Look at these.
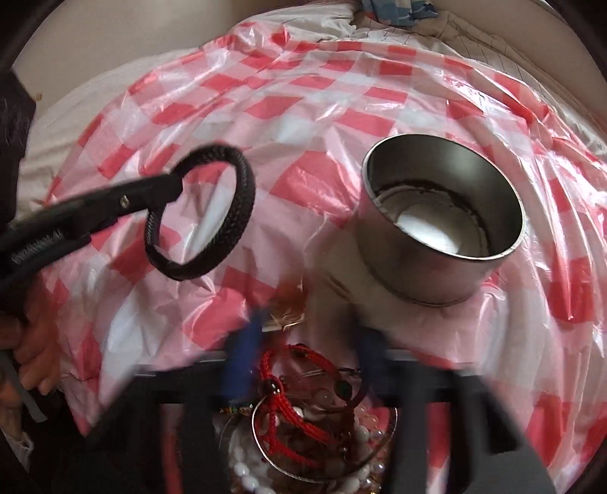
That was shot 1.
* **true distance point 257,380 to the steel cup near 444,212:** 6 inches.
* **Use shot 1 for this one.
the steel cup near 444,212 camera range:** 5 inches.
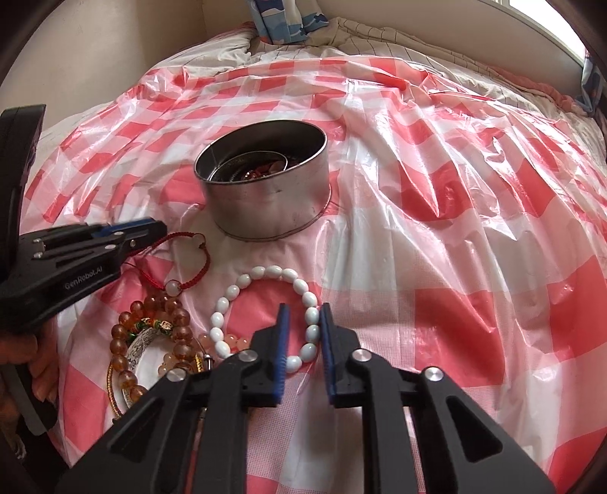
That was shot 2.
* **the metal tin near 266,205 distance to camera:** 5 inches.
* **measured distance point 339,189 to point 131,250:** 6 inches.
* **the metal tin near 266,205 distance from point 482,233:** 5 inches.
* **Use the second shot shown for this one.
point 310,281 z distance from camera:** 5 inches.
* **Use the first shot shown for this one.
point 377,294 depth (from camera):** 5 inches.
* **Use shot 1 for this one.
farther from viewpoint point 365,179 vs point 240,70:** Point 240,70.
